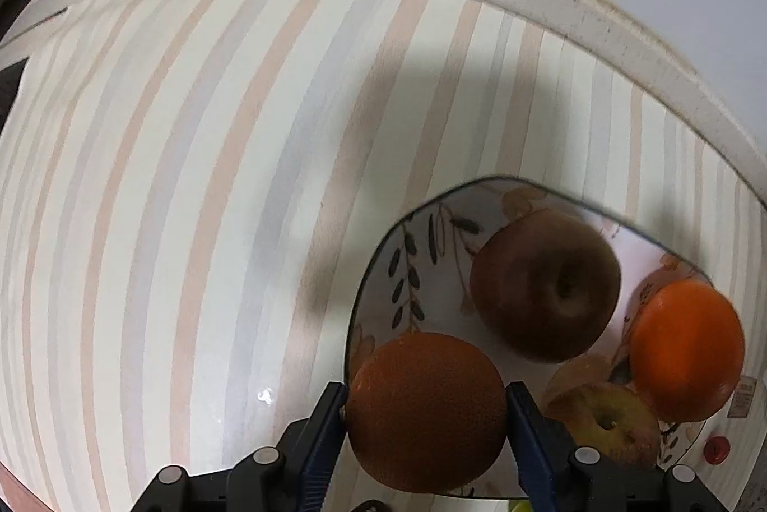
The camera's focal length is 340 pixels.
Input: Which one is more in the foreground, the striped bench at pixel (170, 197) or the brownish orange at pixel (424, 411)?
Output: brownish orange
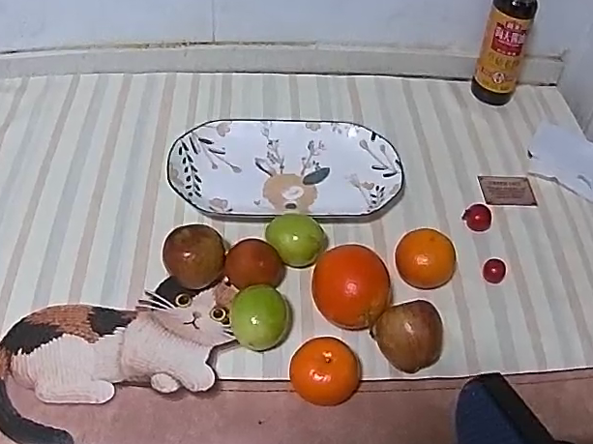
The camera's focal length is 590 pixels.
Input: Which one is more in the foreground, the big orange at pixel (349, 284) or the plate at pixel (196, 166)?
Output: big orange
